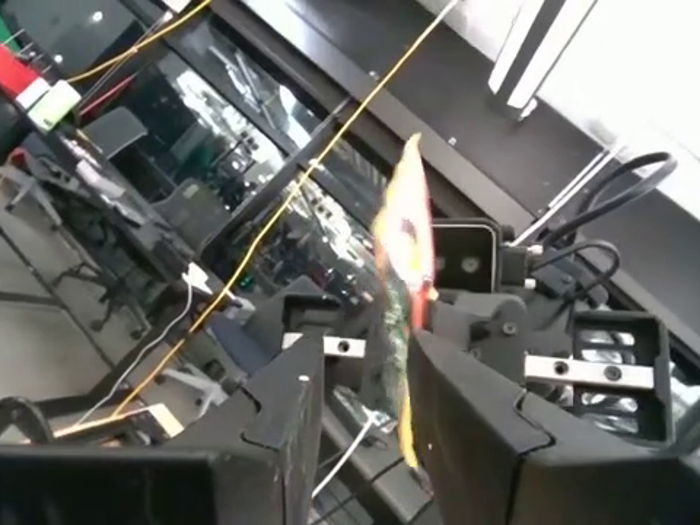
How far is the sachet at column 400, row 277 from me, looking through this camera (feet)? approx. 0.4 feet
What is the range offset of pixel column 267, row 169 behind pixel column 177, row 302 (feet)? approx. 5.1 feet
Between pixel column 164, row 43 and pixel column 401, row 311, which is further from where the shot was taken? pixel column 164, row 43
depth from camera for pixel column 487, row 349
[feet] approx. 0.7 feet
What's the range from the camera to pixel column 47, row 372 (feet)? approx. 6.4 feet
